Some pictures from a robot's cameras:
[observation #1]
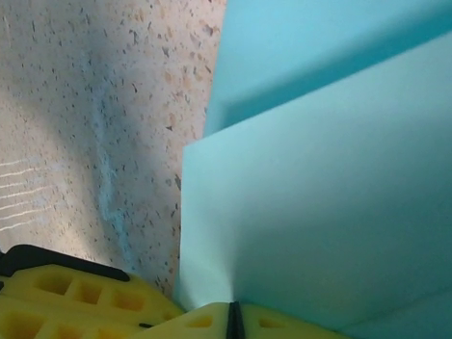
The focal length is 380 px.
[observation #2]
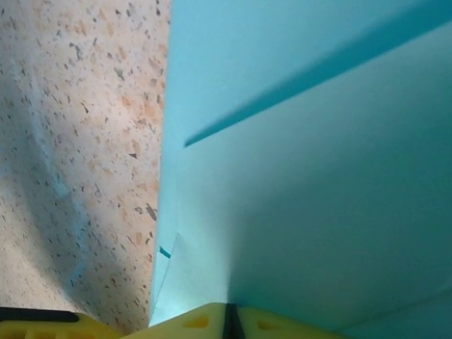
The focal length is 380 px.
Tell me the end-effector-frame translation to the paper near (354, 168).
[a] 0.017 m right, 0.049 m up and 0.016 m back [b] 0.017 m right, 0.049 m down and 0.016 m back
a
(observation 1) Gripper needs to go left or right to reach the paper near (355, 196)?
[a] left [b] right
b
